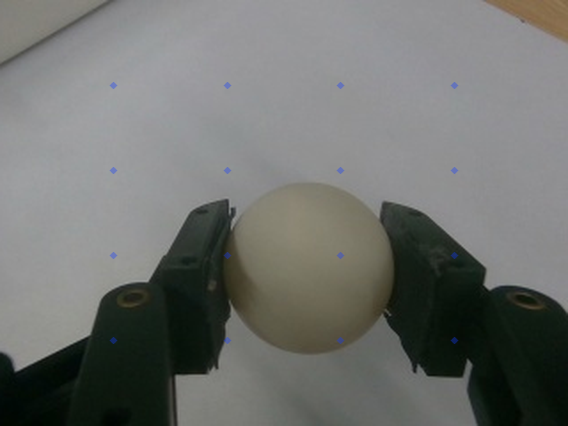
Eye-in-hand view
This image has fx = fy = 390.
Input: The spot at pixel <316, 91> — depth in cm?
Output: 23.7 centimeters
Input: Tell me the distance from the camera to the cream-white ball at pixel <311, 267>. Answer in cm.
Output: 7.7 centimeters
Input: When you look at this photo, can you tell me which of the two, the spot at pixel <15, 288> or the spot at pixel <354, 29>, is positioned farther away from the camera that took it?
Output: the spot at pixel <354, 29>
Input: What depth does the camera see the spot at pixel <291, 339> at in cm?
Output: 8.4 centimeters
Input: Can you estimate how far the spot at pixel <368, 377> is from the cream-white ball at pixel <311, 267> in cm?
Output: 11.3 centimeters
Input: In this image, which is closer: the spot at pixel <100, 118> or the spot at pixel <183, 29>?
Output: the spot at pixel <100, 118>
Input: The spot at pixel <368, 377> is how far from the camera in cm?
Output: 16.8 centimeters
